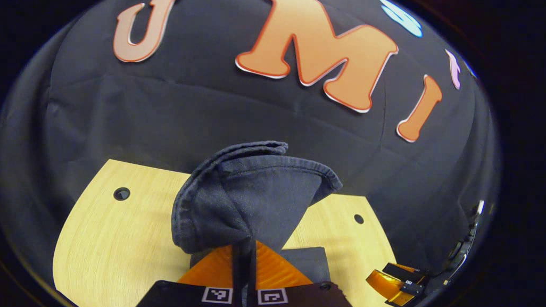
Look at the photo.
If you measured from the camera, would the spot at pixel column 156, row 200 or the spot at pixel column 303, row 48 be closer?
The spot at pixel column 303, row 48

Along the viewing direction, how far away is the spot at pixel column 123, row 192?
14.5 inches

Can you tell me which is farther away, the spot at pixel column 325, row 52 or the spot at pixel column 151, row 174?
The spot at pixel column 151, row 174

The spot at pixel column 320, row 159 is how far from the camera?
23.2 inches

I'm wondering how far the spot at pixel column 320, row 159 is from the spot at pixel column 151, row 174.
24.0 inches

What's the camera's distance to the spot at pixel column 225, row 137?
19.5 inches

